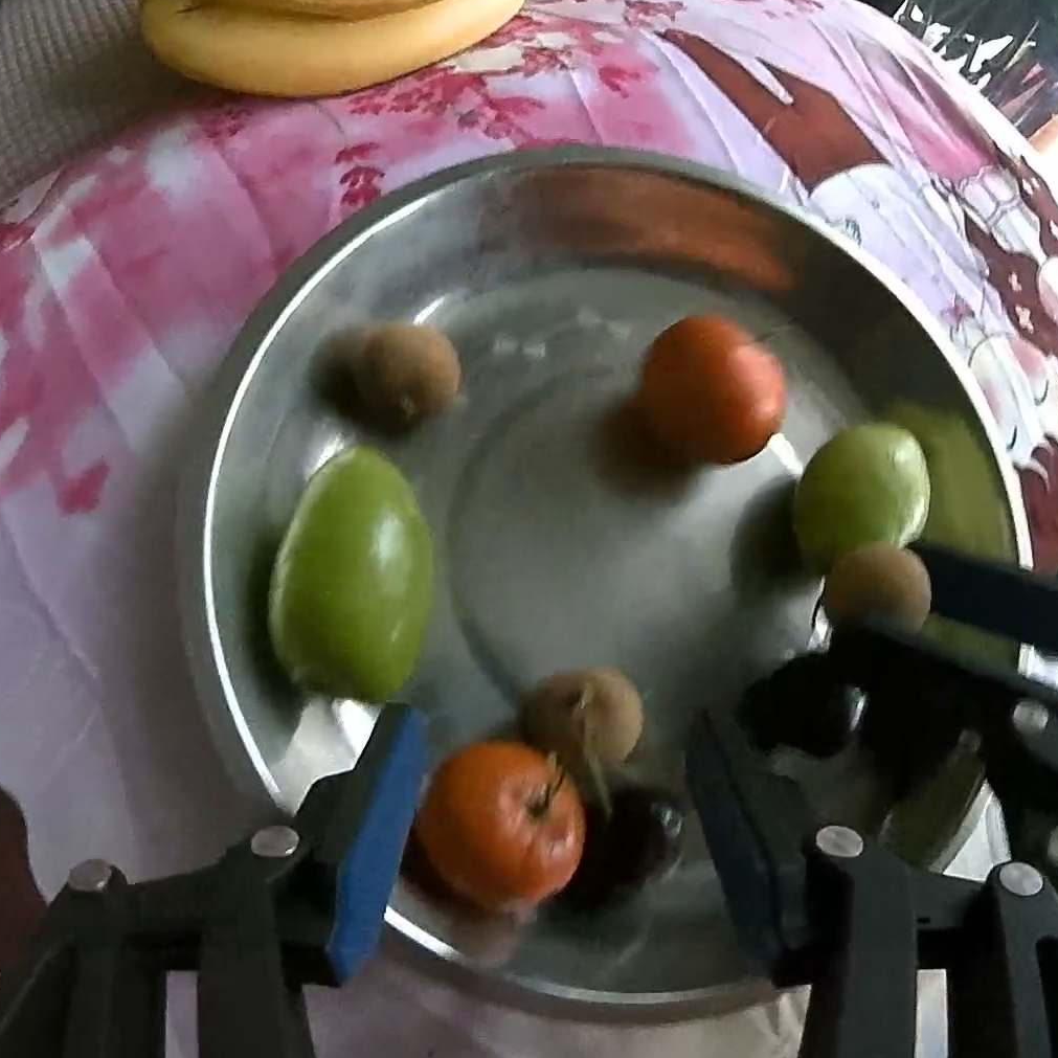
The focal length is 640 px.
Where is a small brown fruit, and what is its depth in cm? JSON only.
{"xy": [586, 718], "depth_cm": 14.2}
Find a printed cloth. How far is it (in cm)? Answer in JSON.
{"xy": [31, 467], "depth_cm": 13.8}
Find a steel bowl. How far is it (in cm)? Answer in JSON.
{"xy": [196, 571], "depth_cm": 12.2}
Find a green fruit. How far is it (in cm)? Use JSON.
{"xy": [356, 571], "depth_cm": 12.9}
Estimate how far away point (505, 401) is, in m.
0.177
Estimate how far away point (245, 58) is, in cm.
15.7
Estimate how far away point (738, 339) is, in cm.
15.6
